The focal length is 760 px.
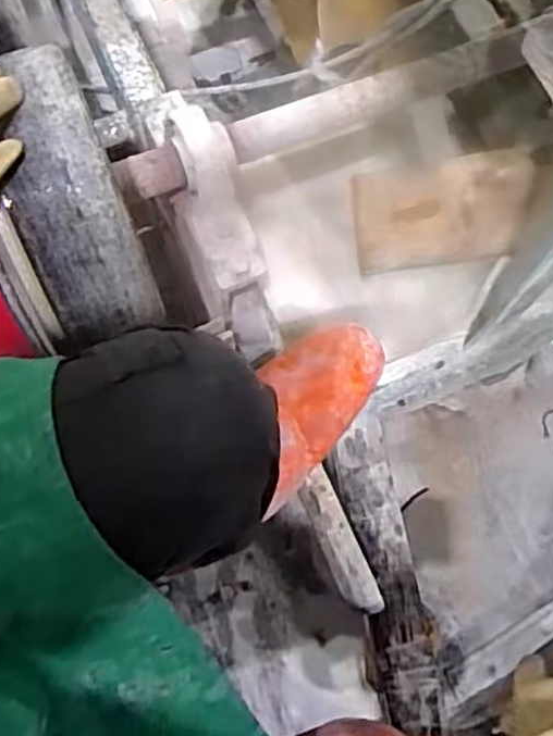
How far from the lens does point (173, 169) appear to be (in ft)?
2.242

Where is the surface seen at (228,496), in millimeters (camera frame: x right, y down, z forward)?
(-24, 64, 389)

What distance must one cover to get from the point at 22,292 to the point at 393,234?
46.3 centimetres

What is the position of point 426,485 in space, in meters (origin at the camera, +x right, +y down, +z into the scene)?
(0.244, 0.190, 1.249)

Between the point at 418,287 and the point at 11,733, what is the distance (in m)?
0.630

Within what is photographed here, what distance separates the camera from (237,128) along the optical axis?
2.332 feet

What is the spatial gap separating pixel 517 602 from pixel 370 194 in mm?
690

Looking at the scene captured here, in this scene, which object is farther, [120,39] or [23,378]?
[120,39]

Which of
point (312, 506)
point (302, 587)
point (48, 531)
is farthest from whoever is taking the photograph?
point (302, 587)

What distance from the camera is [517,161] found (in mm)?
847

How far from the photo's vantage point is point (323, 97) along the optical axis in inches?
27.86

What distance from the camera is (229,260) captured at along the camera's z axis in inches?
27.97

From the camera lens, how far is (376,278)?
0.897 metres

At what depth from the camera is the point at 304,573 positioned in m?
1.191

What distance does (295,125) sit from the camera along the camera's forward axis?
0.708m

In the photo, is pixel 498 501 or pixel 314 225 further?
pixel 498 501

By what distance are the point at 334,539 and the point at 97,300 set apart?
0.344 metres

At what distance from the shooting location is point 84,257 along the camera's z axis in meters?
0.578

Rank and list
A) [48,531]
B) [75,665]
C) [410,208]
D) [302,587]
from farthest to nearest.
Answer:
1. [302,587]
2. [410,208]
3. [75,665]
4. [48,531]

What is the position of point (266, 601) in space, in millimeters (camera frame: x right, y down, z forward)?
(-15, 352, 1174)

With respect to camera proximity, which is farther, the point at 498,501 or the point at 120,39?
the point at 498,501

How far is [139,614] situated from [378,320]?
531 mm

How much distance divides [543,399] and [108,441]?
3.469 ft
